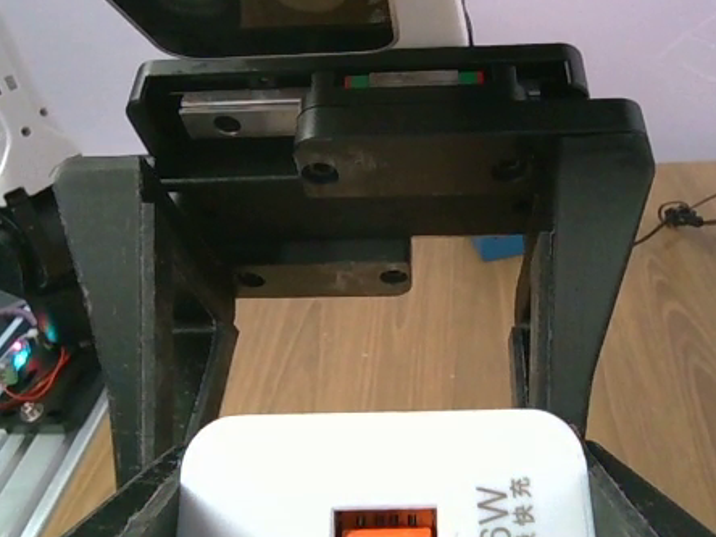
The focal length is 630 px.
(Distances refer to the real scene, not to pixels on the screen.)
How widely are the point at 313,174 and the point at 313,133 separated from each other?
0.01 m

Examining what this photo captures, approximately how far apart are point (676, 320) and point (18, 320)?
0.53m

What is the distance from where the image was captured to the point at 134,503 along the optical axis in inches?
2.80

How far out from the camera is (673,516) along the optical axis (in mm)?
66

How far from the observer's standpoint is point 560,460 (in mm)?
78

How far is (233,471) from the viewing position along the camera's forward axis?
0.08 meters

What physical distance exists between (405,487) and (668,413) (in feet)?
1.23

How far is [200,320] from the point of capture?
16.1 centimetres

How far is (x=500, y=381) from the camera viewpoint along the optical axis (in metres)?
0.43

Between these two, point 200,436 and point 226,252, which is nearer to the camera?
point 200,436

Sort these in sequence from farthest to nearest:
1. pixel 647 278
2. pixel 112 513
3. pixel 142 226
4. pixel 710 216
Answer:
pixel 710 216
pixel 647 278
pixel 142 226
pixel 112 513

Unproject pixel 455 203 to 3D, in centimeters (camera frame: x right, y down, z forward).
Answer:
(2.4, -1.6, 15.2)

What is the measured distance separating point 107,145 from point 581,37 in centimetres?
55.9

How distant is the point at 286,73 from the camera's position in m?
0.14

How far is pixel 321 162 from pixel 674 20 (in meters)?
0.61

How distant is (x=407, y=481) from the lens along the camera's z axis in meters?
0.08

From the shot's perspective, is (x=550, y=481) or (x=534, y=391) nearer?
(x=550, y=481)

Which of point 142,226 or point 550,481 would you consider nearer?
point 550,481

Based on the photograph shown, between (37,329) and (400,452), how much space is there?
1.626 feet

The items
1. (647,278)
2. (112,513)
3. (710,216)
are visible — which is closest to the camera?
(112,513)

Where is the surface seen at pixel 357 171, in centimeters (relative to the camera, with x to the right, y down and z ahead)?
(0.0, -2.0, 13.3)

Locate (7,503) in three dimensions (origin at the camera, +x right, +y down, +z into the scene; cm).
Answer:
(-22.0, 14.8, 40.2)

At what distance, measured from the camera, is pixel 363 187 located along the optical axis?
0.14m
